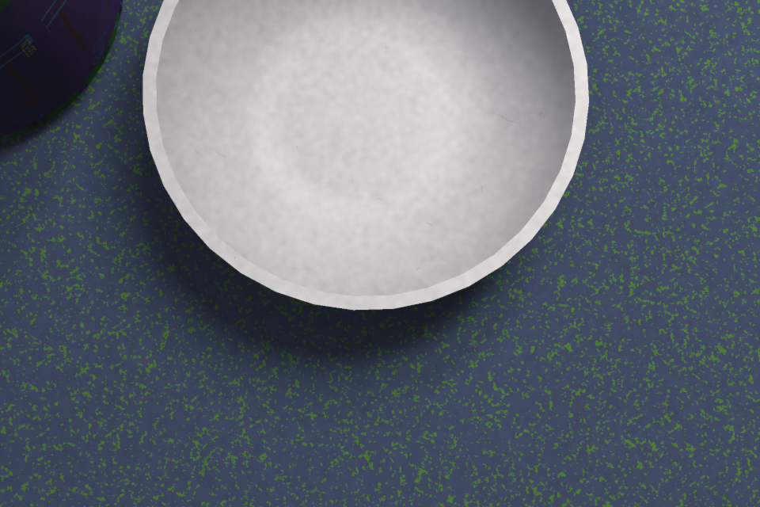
Prompt: Would the bowl @ 366,137 be more than 15 cm from the camera in this shot? Yes or no?
Response: Yes.

Prompt: How far does the bowl @ 366,137 sit from pixel 264,167?
Response: ~2.5 cm.

Prompt: What's the z-distance of pixel 264,167 from the camera?
Response: ~31.3 cm.

Prompt: How far away does pixel 459,249 sit from the point where this was shot?
Response: ~29.9 cm.

Prompt: Say the depth of pixel 52,299.
Response: ~31.2 cm.

Prompt: From the viewpoint of this shot, is pixel 739,88 under 20 cm away? Yes or no?
Response: No.

Prompt: Could you check if pixel 527,185 is closer to the camera than 54 cm? Yes or no?
Response: Yes.

